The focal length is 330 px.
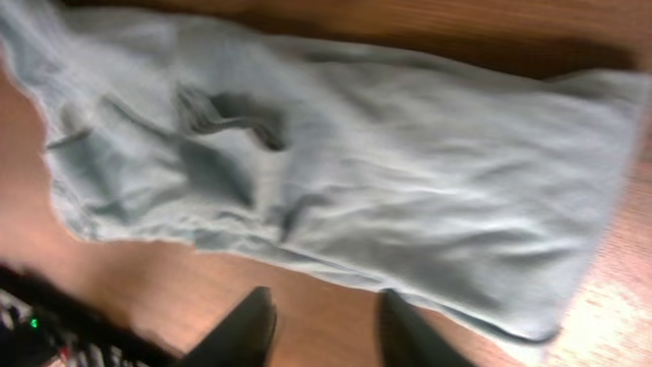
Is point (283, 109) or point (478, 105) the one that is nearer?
point (478, 105)

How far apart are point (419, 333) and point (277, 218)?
151mm

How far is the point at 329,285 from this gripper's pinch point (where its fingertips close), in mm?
161

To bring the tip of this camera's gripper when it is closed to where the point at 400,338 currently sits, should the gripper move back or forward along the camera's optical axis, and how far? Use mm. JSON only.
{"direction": "back", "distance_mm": 27}

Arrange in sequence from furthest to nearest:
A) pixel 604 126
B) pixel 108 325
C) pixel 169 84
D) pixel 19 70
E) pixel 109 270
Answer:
pixel 108 325
pixel 109 270
pixel 19 70
pixel 169 84
pixel 604 126

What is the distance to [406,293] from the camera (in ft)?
0.610

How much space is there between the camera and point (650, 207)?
0.511 feet

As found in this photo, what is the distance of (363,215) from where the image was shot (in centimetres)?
18.9

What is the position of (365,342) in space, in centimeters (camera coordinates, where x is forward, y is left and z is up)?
(25.6, -3.3, -12.4)

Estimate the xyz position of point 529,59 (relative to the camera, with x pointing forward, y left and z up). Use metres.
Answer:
(0.153, -0.097, 0.057)

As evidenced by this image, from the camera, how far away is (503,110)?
0.142 m

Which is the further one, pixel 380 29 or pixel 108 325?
pixel 108 325

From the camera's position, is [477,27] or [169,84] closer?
[477,27]

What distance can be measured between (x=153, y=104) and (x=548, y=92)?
0.753ft

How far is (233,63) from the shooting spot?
0.651 feet

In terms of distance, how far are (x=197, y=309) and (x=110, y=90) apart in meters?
0.214

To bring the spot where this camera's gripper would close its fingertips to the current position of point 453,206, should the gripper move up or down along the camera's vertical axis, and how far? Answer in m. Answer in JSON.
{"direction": "up", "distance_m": 0.023}

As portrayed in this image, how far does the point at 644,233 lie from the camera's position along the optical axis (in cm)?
16.0

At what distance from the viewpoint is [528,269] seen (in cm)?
14.9

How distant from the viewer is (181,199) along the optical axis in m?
0.241

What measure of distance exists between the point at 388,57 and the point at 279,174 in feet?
0.293

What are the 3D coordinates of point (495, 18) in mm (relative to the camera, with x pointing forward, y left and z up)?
(153, -81, 76)

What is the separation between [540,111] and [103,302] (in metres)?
0.471

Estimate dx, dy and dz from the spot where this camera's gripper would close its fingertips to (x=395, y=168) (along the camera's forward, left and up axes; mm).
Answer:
(76, -38, 42)

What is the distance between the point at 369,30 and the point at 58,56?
0.772 ft

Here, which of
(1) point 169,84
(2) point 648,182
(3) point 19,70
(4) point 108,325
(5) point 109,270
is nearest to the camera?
(2) point 648,182

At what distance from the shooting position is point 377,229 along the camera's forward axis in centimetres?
18.7
